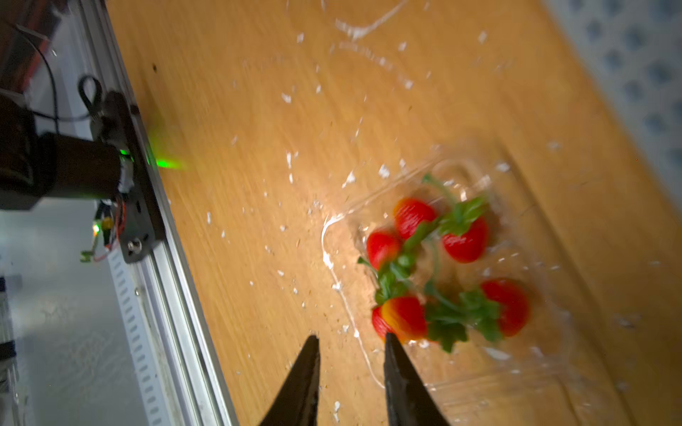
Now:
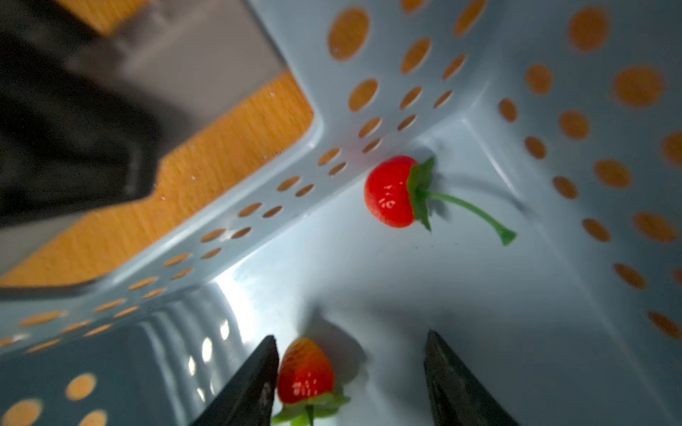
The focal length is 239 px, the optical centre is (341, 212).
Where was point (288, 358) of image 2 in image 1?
moved
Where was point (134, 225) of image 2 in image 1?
out of view
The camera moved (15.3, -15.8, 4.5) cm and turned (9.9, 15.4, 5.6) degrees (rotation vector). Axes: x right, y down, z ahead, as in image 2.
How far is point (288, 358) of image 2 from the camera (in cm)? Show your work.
In image 1: it moved, so can't triangulate
Estimated depth: about 9.6 cm
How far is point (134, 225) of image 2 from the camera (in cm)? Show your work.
In image 1: out of view, so can't triangulate
Estimated depth: about 14.2 cm
